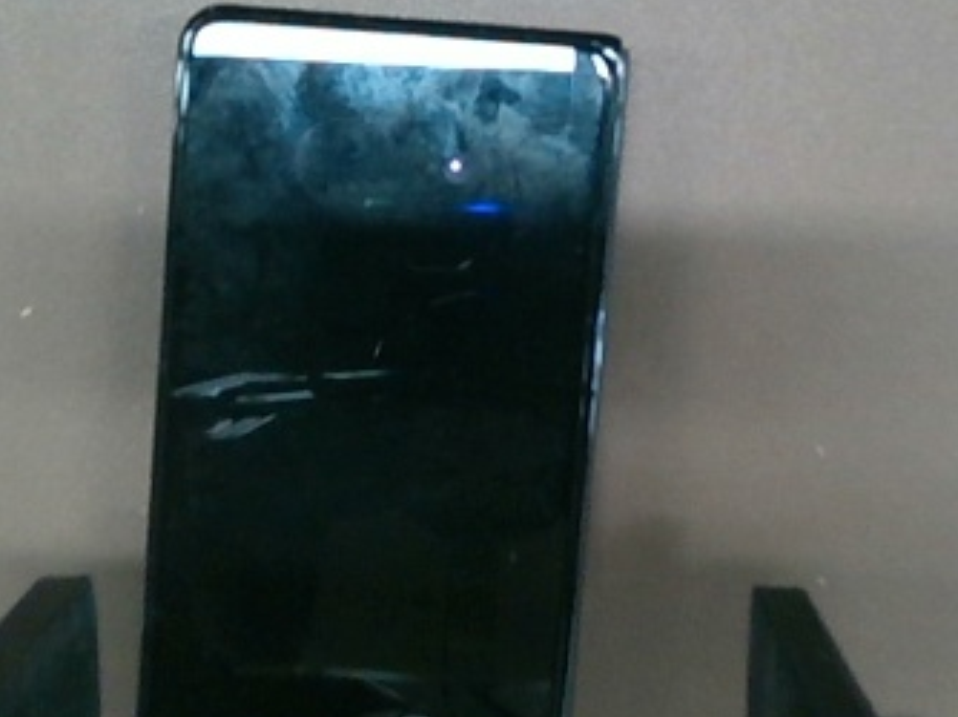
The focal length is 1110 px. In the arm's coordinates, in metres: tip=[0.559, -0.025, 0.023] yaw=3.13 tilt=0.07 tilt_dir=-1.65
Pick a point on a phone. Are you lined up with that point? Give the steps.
Phone: pixel (380, 434)
Where the gripper would land: (438, 571)
Gap right in the image ≈ -0.009 m
Gap up in the image ≈ 0.023 m
Image right, in the arm's axes = (cos(yaw), sin(yaw)) = (cos(3.13), sin(3.13)) = (-1.000, 0.012)
Image up, in the arm's axes = (-sin(yaw), cos(yaw)) = (-0.012, -1.000)
Move = gap right * image right + gap up * image up = -0.009 * (-1.000, 0.012) + 0.023 * (-0.012, -1.000) = (0.009, -0.023) m
Target = tip + move = (0.559, -0.025) + (0.009, -0.023) = (0.568, -0.048) m
Length of the move = sqrt(0.009^2 + (-0.023)^2) = 0.025 m
Lined up (within 0.02 m)? 0.025 >= 0.02, so no
